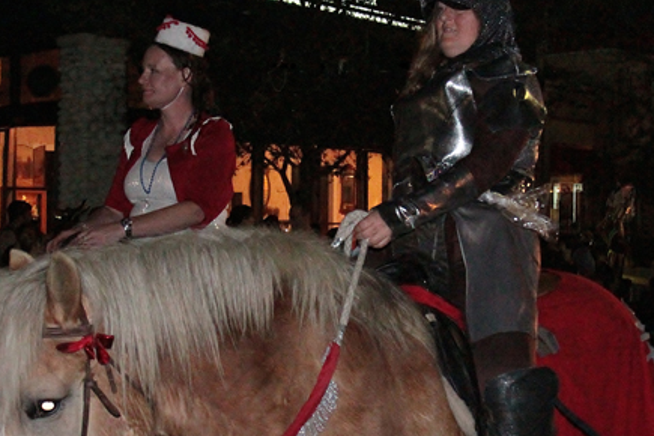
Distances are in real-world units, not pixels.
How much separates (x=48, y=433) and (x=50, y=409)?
64mm

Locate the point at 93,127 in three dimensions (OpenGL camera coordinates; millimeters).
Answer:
(-3782, 1477, -16725)

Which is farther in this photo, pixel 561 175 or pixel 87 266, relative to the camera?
pixel 561 175

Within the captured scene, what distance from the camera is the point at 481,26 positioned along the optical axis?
3.69 m

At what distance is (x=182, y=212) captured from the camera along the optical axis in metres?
3.72

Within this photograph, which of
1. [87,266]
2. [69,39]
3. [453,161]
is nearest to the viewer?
[87,266]

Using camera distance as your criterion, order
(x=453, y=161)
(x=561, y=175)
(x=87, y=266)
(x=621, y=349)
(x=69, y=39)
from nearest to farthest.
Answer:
(x=87, y=266) < (x=453, y=161) < (x=621, y=349) < (x=69, y=39) < (x=561, y=175)

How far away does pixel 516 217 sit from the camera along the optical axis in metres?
3.52

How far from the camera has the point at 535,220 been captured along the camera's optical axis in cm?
355

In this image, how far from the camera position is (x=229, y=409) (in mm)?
3084

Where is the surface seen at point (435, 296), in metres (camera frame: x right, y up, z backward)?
(0.38, -0.28, -3.65)

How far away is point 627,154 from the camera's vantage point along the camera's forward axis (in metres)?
24.3

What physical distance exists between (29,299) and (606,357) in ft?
8.05

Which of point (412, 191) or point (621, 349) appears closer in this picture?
point (412, 191)

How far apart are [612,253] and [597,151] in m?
10.8

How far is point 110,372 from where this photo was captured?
2.83 metres

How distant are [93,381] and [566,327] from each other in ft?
6.83

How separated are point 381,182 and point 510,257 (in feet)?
58.0

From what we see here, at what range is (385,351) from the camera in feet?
10.9

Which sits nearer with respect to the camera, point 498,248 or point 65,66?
point 498,248

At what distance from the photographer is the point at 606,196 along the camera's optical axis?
2617cm

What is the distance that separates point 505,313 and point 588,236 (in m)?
15.2

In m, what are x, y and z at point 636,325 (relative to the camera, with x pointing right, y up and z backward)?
(1.35, -0.47, -4.60)
